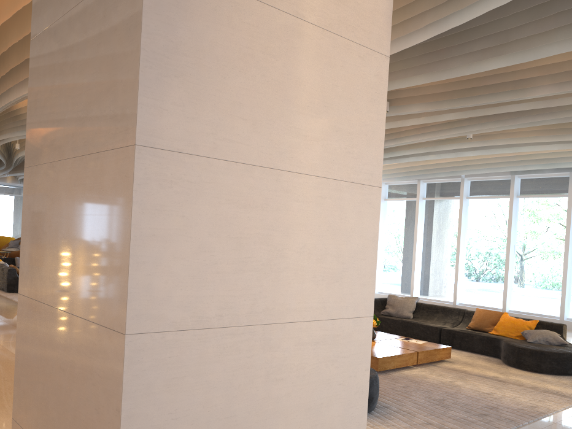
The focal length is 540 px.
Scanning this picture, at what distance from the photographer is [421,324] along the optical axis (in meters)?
9.00

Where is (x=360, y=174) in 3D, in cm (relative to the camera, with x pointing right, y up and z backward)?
(35, 18, -253)

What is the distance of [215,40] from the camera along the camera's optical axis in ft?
6.65

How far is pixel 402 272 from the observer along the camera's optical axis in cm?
1553

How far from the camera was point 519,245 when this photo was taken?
42.4 ft

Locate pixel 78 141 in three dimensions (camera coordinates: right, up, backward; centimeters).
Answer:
(-82, 29, -223)

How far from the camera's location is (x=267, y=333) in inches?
85.7

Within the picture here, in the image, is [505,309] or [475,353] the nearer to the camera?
[475,353]

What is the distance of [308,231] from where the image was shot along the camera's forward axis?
232 centimetres

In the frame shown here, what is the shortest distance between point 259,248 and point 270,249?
56mm

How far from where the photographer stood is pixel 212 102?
201 centimetres

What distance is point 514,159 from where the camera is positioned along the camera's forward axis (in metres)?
11.9

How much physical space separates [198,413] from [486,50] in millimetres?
5026

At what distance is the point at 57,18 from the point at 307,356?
6.05ft

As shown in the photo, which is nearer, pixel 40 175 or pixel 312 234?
pixel 312 234

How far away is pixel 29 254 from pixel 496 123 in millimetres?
7262

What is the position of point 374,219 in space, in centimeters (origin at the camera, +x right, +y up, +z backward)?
(42, -2, -259)

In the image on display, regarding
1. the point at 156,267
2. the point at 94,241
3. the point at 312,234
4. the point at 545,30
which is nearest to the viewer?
the point at 156,267

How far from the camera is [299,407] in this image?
229cm

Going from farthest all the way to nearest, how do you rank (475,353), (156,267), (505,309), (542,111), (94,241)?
1. (505,309)
2. (475,353)
3. (542,111)
4. (94,241)
5. (156,267)

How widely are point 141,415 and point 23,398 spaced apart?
1.10 meters

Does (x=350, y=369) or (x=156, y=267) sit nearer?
(x=156, y=267)

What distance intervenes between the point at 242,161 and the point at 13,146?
15.7 metres
